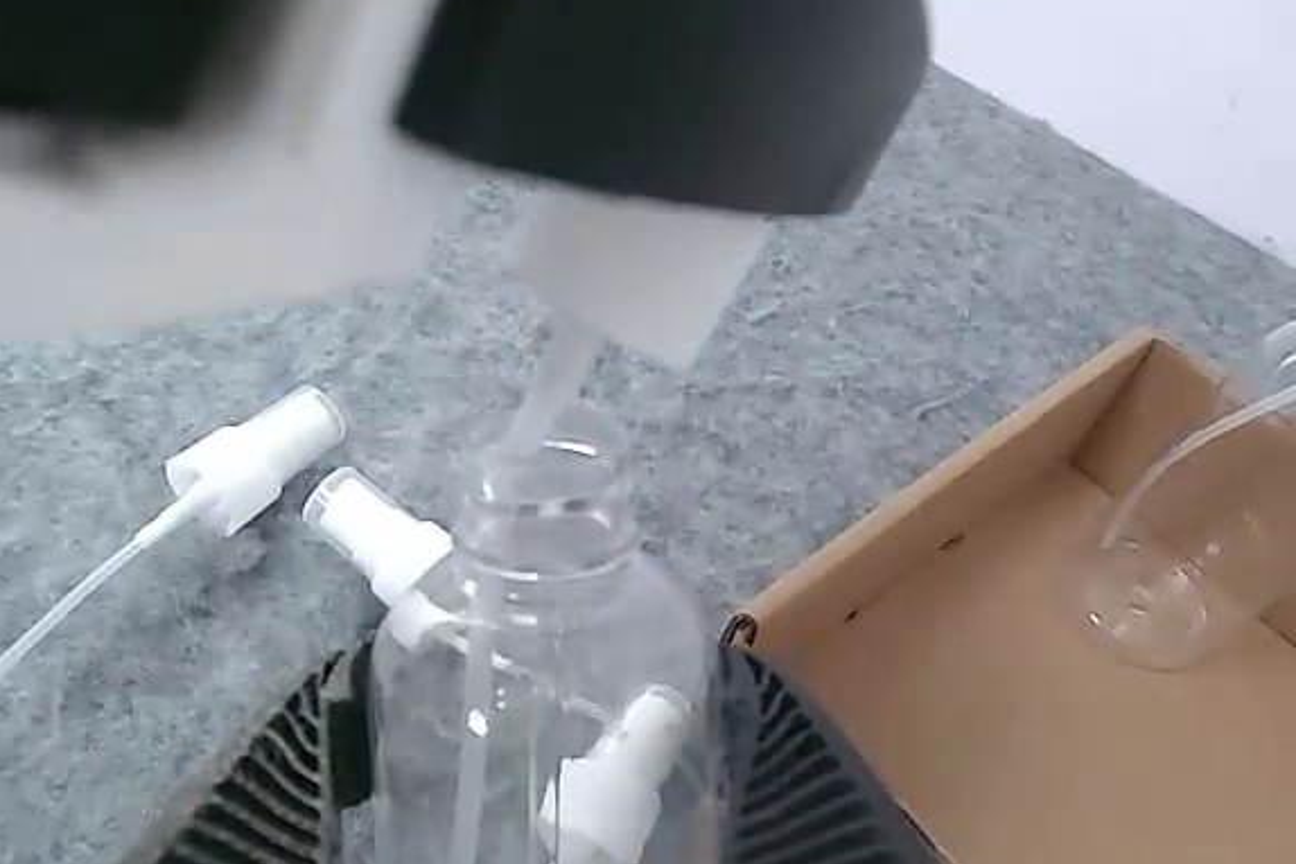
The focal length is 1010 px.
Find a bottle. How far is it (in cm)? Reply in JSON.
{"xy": [545, 790], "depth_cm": 11.6}
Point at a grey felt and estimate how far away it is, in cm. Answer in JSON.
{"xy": [886, 328], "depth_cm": 32.7}
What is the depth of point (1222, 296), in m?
0.368
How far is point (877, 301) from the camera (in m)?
0.335
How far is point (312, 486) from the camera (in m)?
0.261
